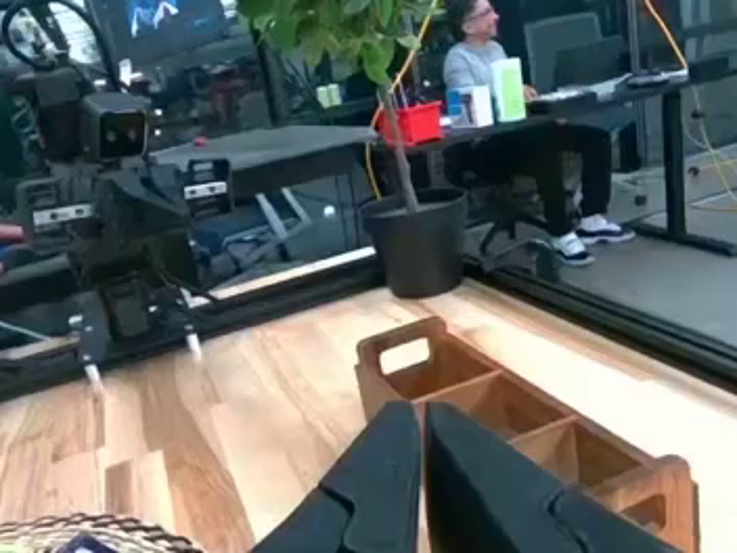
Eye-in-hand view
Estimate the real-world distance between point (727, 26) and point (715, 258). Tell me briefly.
roughly 2.018 m

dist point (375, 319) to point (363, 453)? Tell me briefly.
The distance is about 0.629 m.

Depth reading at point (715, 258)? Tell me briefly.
I'd say 2.817 m.

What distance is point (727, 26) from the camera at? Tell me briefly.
I'd say 4.100 m.

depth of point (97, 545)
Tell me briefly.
It's 0.403 m away.

